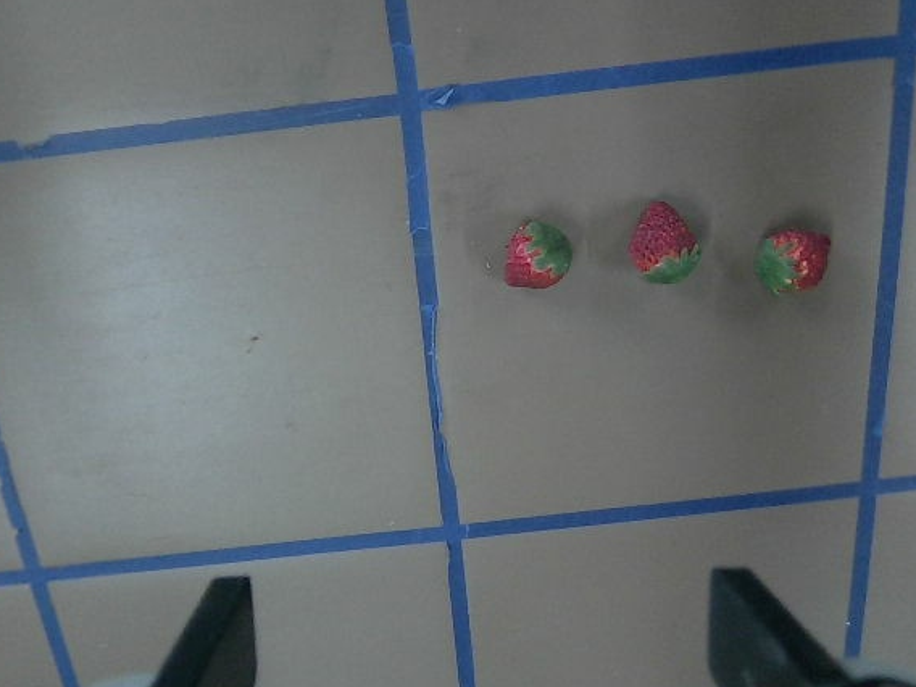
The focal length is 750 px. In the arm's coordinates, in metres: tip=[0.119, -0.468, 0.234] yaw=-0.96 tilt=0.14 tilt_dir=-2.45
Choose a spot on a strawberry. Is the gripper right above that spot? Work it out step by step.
Strawberry: at (663, 245)
Spot straight below the gripper: (440, 319)
Offset right in the image ≈ 0.104 m
Offset up in the image ≈ 0.041 m
Image right, in the arm's axes = (cos(yaw), sin(yaw)) = (cos(-0.96), sin(-0.96)) = (0.574, -0.819)
Image up, in the arm's axes = (-sin(yaw), cos(yaw)) = (0.819, 0.574)
Move = offset right * image right + offset up * image up = 0.104 * (0.574, -0.819) + 0.041 * (0.819, 0.574) = (0.093, -0.062) m
Goal = tip + move = (0.119, -0.468) + (0.093, -0.062) = (0.212, -0.530) m
Length of the move = sqrt(0.093^2 + (-0.062)^2) = 0.112 m
Lined up (within 0.02 m)? 0.112 >= 0.02, so no
